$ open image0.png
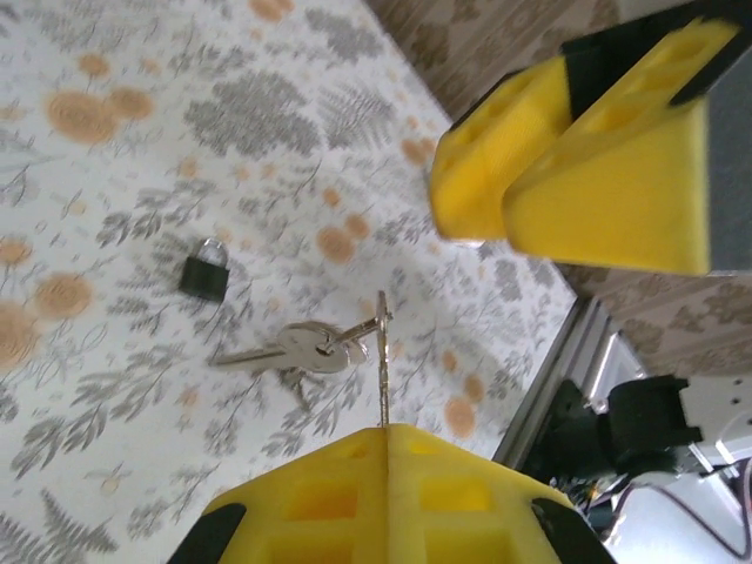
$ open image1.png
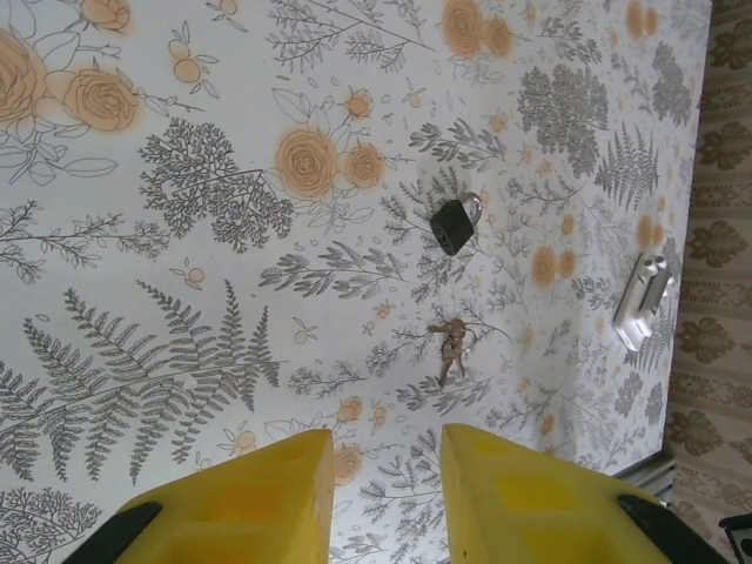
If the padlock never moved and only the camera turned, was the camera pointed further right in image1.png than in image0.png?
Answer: no
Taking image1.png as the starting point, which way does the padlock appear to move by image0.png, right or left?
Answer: left
